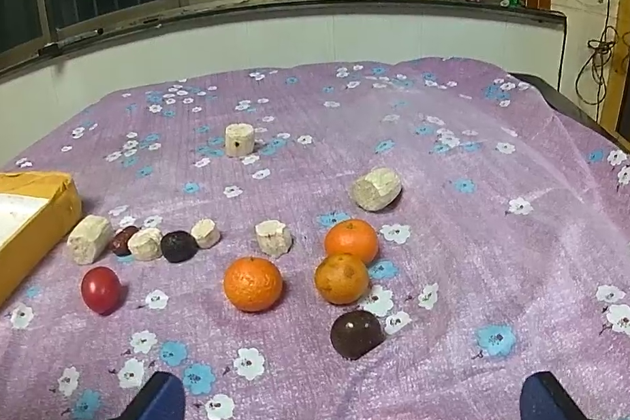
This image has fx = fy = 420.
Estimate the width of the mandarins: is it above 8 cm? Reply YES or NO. NO
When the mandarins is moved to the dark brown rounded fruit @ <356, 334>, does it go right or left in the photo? right
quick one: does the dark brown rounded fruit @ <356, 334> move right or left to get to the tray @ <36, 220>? left
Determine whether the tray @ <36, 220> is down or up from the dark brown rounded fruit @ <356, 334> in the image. up
